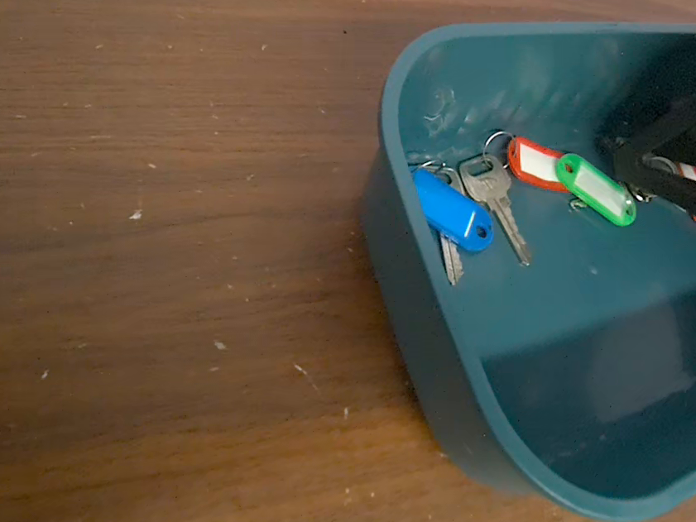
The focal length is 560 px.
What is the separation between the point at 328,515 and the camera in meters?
0.195

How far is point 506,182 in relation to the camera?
0.262m

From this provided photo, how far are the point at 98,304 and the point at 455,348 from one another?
121mm

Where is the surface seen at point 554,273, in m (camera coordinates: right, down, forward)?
(0.100, 0.006, 0.255)

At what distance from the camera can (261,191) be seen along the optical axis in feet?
0.759

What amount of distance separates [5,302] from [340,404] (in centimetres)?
11.1

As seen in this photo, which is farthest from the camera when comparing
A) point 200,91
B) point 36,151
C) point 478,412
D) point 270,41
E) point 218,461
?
point 270,41

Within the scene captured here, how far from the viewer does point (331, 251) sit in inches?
9.06

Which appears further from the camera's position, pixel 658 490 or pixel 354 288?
pixel 354 288

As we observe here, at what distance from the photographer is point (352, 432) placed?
8.14 inches

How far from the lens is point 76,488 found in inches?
7.11

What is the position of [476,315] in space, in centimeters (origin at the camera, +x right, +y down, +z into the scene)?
(5.7, 2.2, 23.6)

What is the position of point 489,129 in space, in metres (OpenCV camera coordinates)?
(0.069, -0.059, 0.259)

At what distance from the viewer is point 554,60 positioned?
9.15 inches

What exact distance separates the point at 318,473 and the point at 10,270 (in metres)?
0.117

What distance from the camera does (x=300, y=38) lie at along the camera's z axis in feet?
0.876

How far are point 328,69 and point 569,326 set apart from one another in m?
0.160

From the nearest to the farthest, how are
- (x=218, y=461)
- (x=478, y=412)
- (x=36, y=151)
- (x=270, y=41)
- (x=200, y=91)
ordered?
(x=478, y=412)
(x=218, y=461)
(x=36, y=151)
(x=200, y=91)
(x=270, y=41)

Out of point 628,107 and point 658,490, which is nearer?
point 658,490

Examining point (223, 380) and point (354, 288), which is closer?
point (223, 380)

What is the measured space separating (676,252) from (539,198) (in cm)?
8.9

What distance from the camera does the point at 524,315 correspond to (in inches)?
9.54

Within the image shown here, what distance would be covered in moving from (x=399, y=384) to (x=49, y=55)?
0.581 ft
